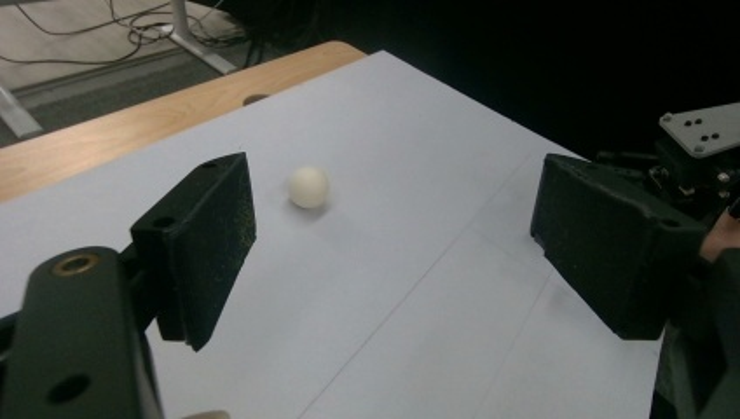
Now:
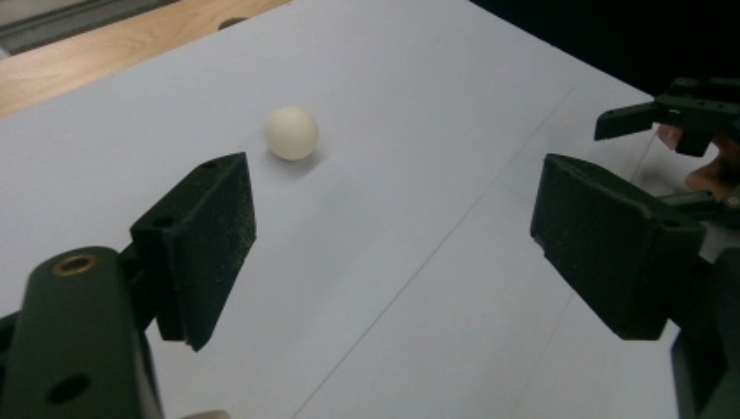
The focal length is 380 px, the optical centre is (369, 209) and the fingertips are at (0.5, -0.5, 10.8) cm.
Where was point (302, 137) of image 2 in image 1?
[316, 189]
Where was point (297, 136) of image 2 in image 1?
[312, 189]
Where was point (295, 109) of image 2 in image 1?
[311, 168]
